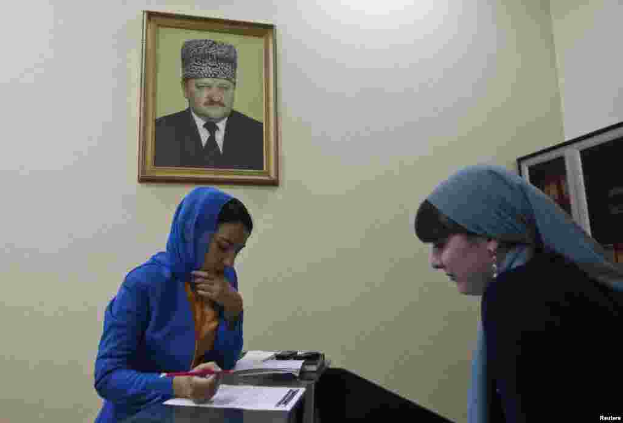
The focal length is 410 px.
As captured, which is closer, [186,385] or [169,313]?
[186,385]

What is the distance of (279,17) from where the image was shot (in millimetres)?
2043

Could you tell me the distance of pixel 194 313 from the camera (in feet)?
3.58

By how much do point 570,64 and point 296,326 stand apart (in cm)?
207

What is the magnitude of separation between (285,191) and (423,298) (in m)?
0.85

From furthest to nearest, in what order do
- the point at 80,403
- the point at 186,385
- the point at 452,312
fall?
the point at 452,312 > the point at 80,403 > the point at 186,385

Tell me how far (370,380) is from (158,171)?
1324mm

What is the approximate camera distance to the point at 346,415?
993mm

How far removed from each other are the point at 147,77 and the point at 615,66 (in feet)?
7.36

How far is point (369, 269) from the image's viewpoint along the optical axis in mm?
1964

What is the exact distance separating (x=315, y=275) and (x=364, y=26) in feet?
4.29

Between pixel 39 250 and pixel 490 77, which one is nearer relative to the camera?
pixel 39 250

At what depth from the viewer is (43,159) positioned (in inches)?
68.4

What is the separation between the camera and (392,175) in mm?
2061

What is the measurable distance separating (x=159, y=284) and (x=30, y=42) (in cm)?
145

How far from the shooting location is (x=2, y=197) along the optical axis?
1.68 metres

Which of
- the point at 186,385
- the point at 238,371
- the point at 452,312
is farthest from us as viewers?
the point at 452,312

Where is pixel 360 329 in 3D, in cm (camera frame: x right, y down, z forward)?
(23, 55, 191)

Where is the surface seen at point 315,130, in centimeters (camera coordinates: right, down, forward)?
(2, -40, 201)

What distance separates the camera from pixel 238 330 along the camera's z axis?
3.95 ft

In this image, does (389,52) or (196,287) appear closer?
(196,287)

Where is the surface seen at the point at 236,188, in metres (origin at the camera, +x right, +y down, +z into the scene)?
(-0.34, -0.10, 1.88)

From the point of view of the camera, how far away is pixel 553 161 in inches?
81.0
